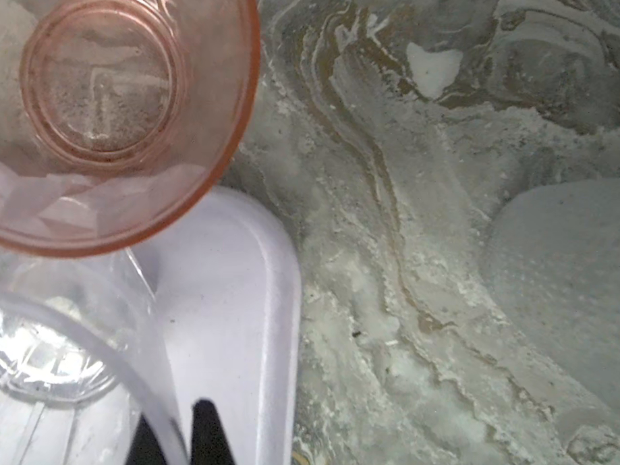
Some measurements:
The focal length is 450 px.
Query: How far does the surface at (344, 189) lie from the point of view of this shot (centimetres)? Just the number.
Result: 17.9
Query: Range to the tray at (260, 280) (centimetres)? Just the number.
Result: 17.0
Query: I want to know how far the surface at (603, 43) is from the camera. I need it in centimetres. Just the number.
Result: 20.2
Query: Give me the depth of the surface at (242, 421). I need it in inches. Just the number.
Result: 7.1
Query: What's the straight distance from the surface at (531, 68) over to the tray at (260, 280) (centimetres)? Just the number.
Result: 12.7
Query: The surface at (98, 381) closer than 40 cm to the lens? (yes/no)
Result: yes
